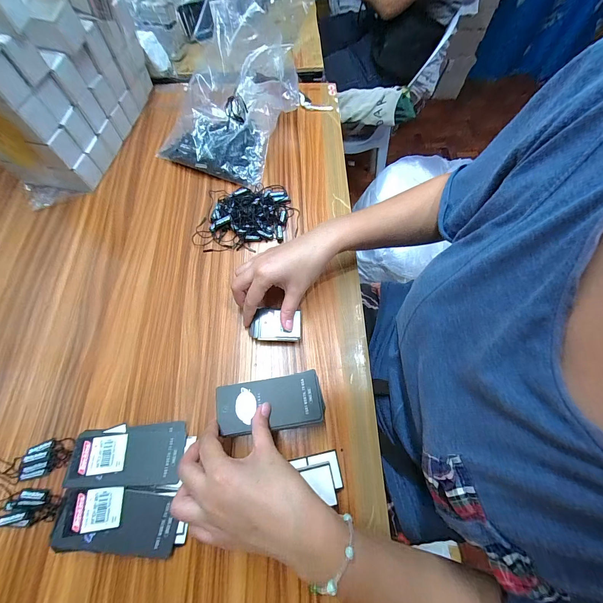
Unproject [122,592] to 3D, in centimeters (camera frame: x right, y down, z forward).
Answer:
(-21.4, 34.8, 33.2)

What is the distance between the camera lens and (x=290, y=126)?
512 millimetres

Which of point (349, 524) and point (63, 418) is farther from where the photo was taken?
point (63, 418)

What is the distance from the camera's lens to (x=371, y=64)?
0.898m

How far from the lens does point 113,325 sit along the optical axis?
0.367 meters

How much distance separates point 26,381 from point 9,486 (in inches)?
4.37

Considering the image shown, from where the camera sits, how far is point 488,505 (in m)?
0.173

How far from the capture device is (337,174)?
47.9 cm

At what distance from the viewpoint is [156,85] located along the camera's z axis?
0.546 m

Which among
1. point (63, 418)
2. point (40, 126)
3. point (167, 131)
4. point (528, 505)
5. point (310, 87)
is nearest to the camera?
point (528, 505)

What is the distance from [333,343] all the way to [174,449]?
21.6cm

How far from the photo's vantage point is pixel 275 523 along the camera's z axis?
20.5cm

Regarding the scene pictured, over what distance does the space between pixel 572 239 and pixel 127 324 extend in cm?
44.1

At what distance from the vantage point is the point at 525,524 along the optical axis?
0.508 feet

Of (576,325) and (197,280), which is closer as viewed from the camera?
(576,325)

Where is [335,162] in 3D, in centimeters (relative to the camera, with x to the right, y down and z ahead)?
(6.0, -24.7, 49.3)

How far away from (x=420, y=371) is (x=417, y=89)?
165.7 centimetres

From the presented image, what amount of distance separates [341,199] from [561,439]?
0.394 meters

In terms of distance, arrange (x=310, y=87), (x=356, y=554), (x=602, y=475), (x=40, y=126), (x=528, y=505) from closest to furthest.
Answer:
(x=602, y=475) < (x=528, y=505) < (x=356, y=554) < (x=40, y=126) < (x=310, y=87)

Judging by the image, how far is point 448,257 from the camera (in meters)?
0.245

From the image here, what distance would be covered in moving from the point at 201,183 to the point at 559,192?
450 millimetres

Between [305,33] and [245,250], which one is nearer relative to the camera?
[245,250]

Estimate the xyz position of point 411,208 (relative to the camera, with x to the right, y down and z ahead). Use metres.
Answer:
(0.138, -0.117, 0.348)
